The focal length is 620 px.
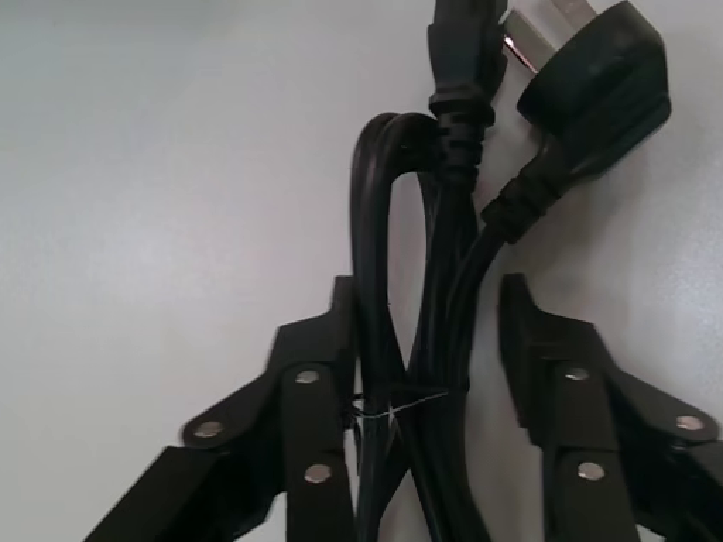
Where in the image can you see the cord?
(455,295)

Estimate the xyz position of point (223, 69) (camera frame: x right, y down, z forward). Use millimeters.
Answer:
(-48, -70, 220)

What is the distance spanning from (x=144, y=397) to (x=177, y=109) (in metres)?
0.105

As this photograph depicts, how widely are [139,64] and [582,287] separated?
0.173m

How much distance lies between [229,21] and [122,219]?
0.265 feet

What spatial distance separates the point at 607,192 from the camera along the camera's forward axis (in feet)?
0.588

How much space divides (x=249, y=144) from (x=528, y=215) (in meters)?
0.106

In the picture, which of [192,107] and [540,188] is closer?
[540,188]

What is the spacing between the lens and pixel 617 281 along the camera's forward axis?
17.8 centimetres

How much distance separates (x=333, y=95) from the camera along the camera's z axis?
20.9cm

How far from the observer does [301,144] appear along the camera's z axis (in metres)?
0.212

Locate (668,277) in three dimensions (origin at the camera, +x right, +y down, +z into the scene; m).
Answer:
(0.090, 0.002, 0.175)

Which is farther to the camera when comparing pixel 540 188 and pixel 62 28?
pixel 62 28

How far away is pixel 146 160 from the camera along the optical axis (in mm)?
228

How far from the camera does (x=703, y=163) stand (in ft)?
0.568

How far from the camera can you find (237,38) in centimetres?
21.9

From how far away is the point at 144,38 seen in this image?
0.228 m
